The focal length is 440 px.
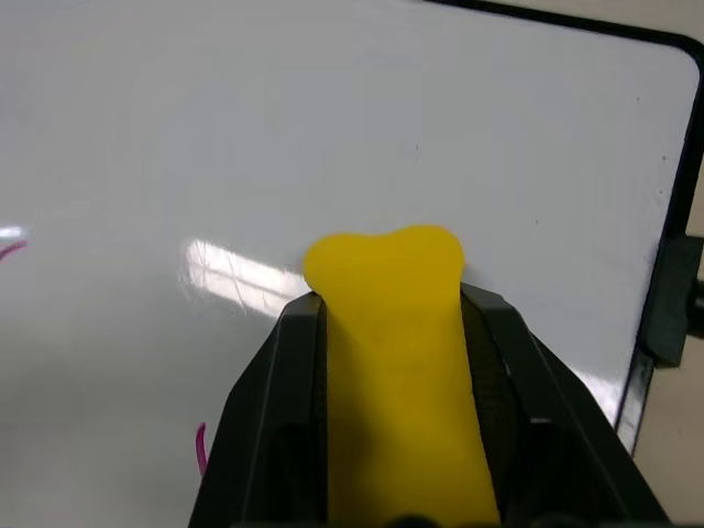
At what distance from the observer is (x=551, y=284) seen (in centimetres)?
13.2

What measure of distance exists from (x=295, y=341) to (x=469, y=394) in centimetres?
3.7

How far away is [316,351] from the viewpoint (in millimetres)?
73

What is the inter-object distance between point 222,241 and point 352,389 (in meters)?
0.082

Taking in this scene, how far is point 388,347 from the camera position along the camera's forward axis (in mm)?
91

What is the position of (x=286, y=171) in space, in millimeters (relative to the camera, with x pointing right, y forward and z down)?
(-21, 153, -32)

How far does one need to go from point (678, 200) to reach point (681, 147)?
0.018 metres

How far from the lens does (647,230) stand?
13.2cm

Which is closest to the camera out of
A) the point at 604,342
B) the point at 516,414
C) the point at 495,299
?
the point at 516,414

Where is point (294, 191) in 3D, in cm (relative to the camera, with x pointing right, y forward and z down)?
(-1.8, 15.1, -2.4)

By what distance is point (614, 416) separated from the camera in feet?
0.393

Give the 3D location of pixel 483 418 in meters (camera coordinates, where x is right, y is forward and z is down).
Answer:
(0.025, 0.080, 0.029)

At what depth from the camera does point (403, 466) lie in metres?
0.083

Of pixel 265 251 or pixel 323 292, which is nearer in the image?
pixel 323 292

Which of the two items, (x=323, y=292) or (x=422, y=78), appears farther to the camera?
(x=422, y=78)

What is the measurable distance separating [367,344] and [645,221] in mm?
101

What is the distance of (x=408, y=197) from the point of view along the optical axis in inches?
5.75

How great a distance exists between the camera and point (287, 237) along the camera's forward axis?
147 mm

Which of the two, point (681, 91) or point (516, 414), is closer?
point (516, 414)

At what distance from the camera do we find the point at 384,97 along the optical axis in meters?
0.155

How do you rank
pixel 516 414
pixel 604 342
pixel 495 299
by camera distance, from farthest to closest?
pixel 604 342
pixel 495 299
pixel 516 414
